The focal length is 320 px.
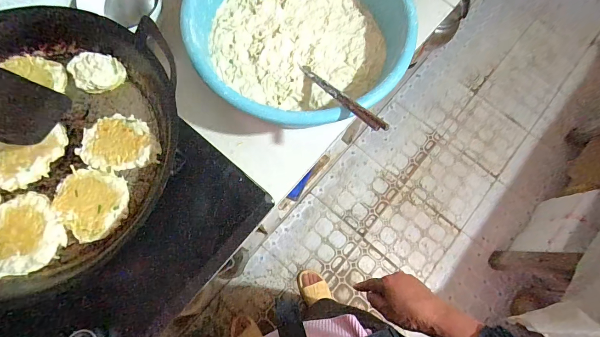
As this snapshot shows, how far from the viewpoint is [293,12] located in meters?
0.56

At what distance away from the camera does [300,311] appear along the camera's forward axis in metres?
1.20

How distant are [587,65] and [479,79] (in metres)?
0.56

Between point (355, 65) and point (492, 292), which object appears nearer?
point (355, 65)

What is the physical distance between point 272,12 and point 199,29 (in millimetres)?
139

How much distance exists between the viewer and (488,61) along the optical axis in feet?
4.96

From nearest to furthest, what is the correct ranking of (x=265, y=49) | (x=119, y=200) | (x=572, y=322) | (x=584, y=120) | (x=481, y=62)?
(x=119, y=200), (x=265, y=49), (x=572, y=322), (x=584, y=120), (x=481, y=62)

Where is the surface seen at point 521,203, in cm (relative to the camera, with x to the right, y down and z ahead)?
(94.1, 14.9, 135.3)

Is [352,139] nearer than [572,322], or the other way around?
[572,322]

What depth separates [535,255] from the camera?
1082mm

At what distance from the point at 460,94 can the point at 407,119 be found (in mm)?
275

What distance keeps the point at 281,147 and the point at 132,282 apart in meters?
0.31

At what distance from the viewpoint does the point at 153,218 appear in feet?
1.55

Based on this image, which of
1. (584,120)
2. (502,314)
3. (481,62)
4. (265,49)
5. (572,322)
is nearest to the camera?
(265,49)

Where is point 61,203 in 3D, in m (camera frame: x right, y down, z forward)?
(-0.295, 0.044, 0.395)

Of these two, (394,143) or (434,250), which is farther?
(394,143)

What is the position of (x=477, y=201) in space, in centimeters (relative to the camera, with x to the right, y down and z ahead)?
(73.8, 13.7, 132.5)

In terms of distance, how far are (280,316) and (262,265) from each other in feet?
0.66

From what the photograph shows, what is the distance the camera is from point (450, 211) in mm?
1307

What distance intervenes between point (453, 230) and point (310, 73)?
1.06m

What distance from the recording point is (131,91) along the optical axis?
450 millimetres

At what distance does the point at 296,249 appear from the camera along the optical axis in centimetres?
127.2

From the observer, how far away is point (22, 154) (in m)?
0.41
